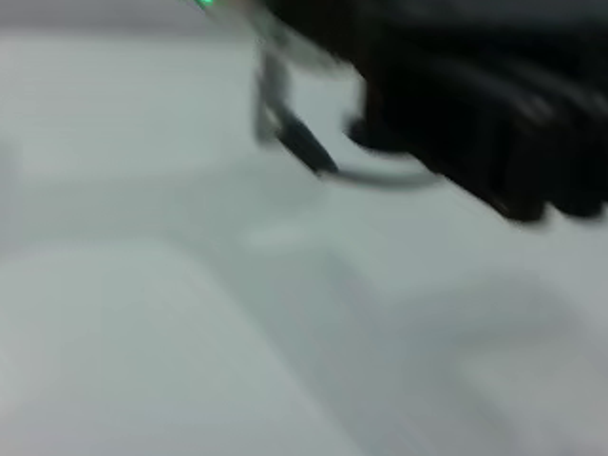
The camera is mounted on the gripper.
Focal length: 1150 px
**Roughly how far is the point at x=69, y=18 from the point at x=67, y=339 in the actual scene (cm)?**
about 28.2 centimetres

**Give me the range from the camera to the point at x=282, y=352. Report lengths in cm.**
about 45.3 centimetres

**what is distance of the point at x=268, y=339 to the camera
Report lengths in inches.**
about 18.1 inches

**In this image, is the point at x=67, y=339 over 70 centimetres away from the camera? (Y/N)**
N

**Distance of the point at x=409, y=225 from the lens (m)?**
about 0.538 metres

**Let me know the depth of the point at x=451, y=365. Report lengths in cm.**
about 45.9 centimetres

